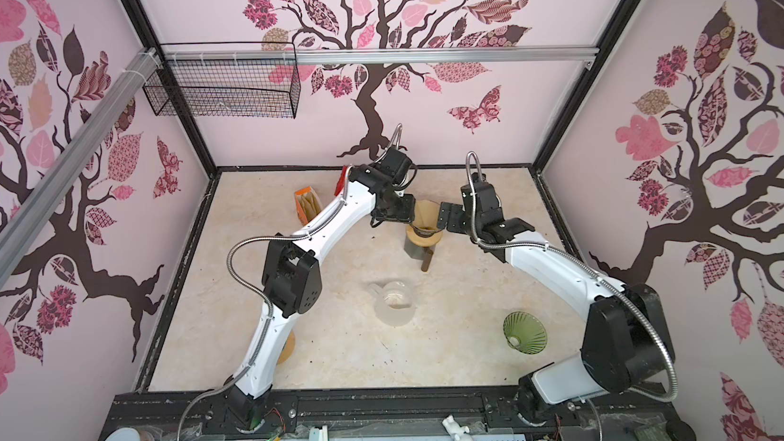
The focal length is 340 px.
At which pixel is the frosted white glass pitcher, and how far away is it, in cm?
(395, 304), 91.6 cm
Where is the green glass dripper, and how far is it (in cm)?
(524, 332), 84.4 cm
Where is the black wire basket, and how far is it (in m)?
(213, 80), 0.965 m
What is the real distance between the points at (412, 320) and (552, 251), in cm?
43.4
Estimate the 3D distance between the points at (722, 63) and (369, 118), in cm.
81.8
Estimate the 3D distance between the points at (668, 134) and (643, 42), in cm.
30.2
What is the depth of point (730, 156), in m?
0.63
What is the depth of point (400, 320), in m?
0.88
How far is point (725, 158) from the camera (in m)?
0.64
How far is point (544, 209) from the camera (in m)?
1.13
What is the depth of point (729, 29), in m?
0.63
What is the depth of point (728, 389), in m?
0.65
